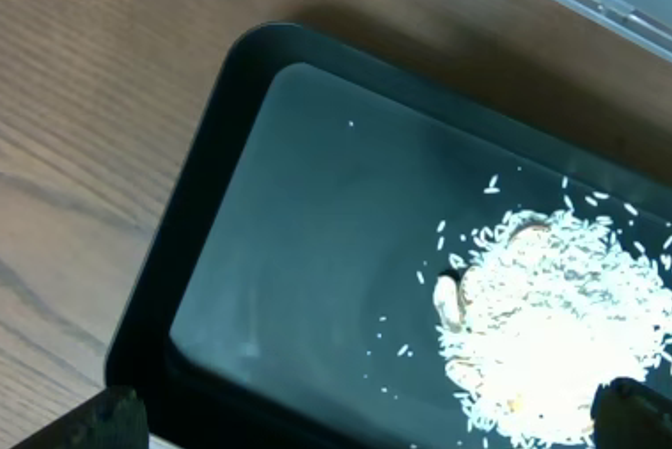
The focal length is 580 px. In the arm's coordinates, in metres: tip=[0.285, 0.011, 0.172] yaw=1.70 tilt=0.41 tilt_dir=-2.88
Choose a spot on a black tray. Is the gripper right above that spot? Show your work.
Black tray: pixel (309, 245)
Spot straight below the gripper: (383, 259)
Error right in the image: about -0.036 m
Error up in the image: about 0.006 m
Image right, in the arm's axes = (cos(yaw), sin(yaw)) = (cos(1.70), sin(1.70)) = (-0.129, 0.992)
Image up, in the arm's axes = (-sin(yaw), cos(yaw)) = (-0.992, -0.129)
Move = error right * image right + error up * image up = -0.036 * (-0.129, 0.992) + 0.006 * (-0.992, -0.129) = (-0.001, -0.036) m
Target = tip + move = (0.285, 0.011) + (-0.001, -0.036) = (0.284, -0.025) m
Distance to move = sqrt((-0.001)^2 + (-0.036)^2) = 0.036 m
Lined up (within 0.02 m)? 0.036 >= 0.02, so no
